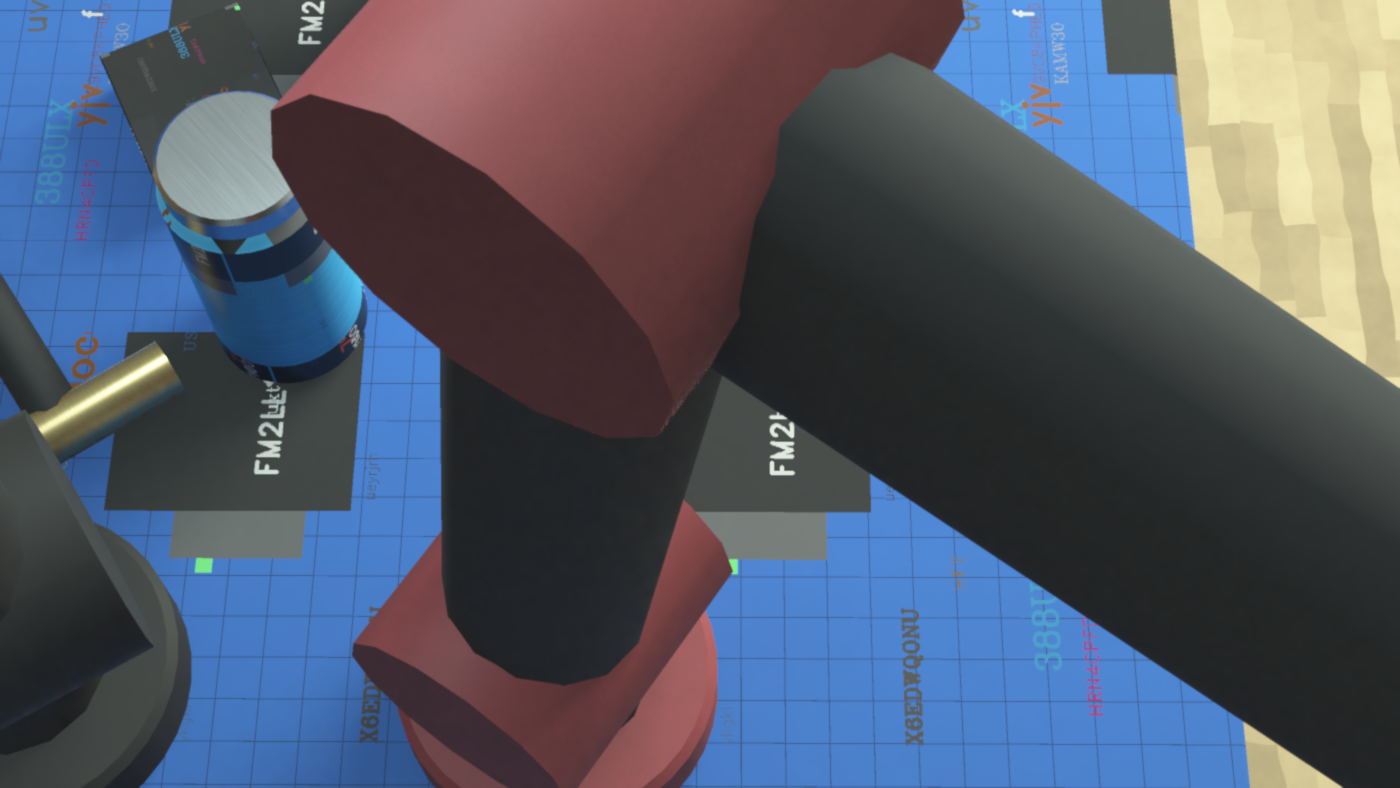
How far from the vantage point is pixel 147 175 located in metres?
1.09

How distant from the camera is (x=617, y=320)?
1.429 feet

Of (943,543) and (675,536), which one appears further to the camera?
(943,543)

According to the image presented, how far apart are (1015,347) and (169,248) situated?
70.1 centimetres

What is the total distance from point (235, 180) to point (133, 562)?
0.581ft

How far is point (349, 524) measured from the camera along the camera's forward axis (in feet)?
3.31

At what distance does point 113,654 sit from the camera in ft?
2.85

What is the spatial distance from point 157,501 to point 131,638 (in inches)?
6.23

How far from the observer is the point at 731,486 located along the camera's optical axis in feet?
3.33

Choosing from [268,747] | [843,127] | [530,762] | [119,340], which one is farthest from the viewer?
[119,340]

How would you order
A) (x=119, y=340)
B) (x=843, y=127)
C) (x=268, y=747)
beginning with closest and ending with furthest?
(x=843, y=127), (x=268, y=747), (x=119, y=340)

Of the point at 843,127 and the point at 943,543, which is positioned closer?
the point at 843,127

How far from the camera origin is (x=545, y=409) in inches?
19.82

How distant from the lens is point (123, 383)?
1013 millimetres

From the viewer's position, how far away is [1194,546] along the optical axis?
1.504ft

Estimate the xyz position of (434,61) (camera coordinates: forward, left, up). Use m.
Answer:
(0.428, 0.051, 0.064)

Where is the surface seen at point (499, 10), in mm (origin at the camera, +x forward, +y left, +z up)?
(433, 39, 75)

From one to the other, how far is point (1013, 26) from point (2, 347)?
20.31 inches

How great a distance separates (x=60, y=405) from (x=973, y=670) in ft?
1.40

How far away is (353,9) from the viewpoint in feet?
3.72

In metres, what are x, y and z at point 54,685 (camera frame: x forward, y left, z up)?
(0.862, 0.250, -0.113)

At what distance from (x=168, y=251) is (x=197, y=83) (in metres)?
0.08

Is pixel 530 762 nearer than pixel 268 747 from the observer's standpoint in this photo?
Yes
